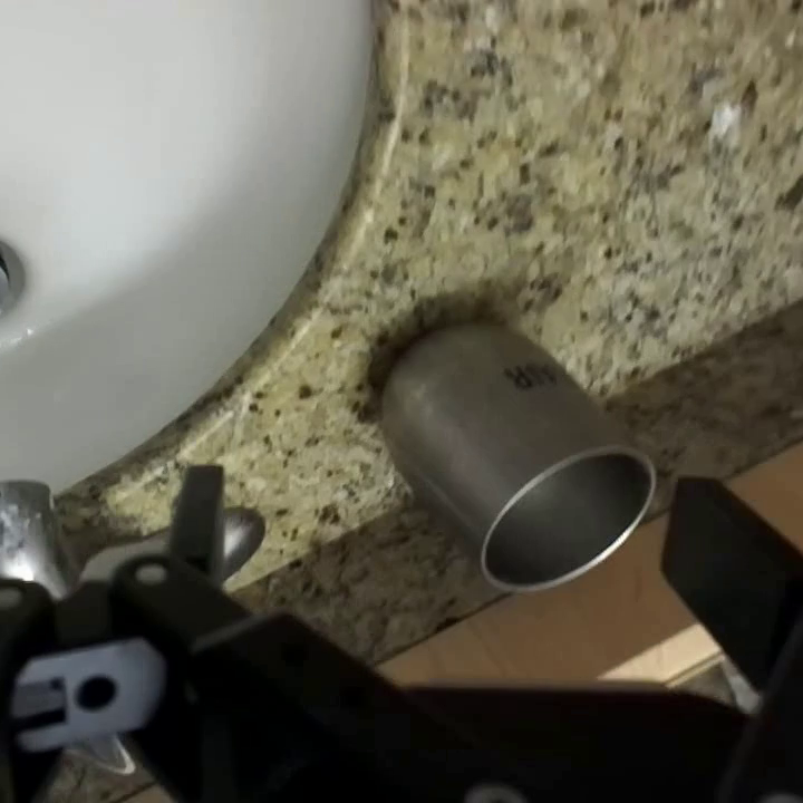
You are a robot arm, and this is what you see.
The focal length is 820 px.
Imagine arms parked at each side of the frame. Which arm, right or left, would need to stretch less to reach the silver cup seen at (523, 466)? -> Right.
Does dragging the silver cup leftward take it away from the middle of the image? -> No.
